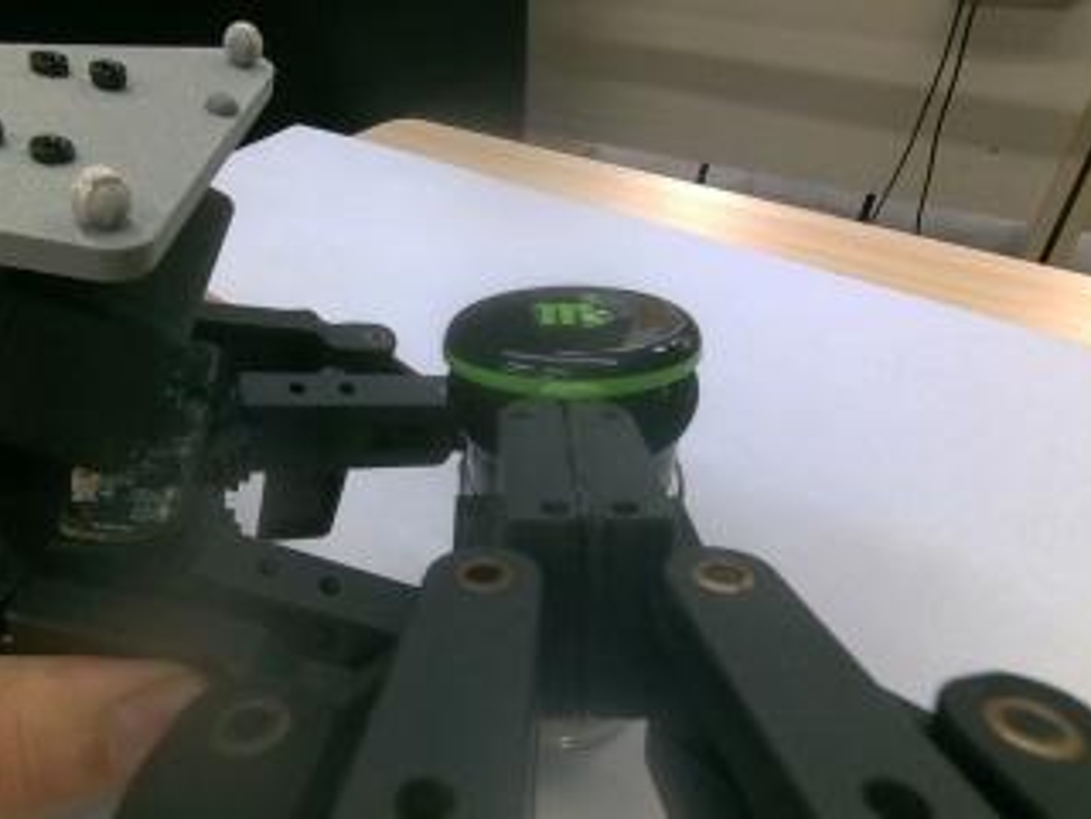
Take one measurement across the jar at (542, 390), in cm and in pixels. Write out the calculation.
Physical size ≈ 4.1 cm
Endpoints: (448, 390), (697, 390)
Size in the image = 697 − 448 = 249 px
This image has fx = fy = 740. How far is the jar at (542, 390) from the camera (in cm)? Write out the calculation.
Depth = focal length × physical size ÷ size in the image = 740 × 4.1 ÷ 249 = 12.2 cm
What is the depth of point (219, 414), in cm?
13.8
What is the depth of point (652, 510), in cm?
7.7
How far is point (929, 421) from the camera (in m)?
0.259
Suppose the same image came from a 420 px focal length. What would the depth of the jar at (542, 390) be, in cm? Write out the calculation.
Depth = focal length × physical size ÷ size in the image = 420 × 4.1 ÷ 249 = 6.9 cm
